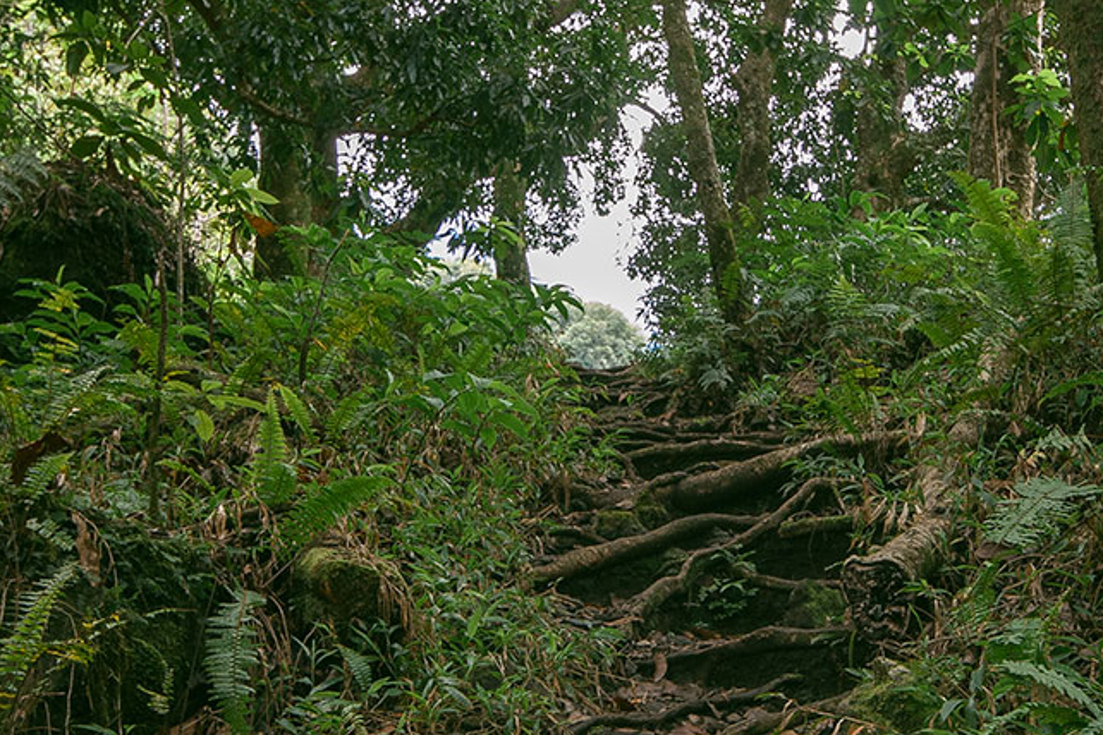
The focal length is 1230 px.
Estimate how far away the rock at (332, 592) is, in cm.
427.3
